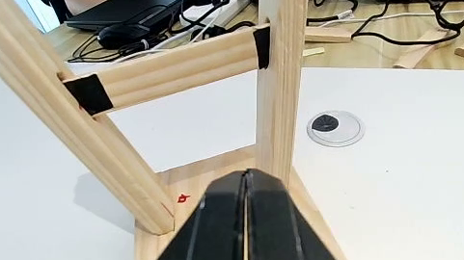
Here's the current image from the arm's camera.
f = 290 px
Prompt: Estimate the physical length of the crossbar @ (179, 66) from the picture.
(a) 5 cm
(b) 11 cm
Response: (b)

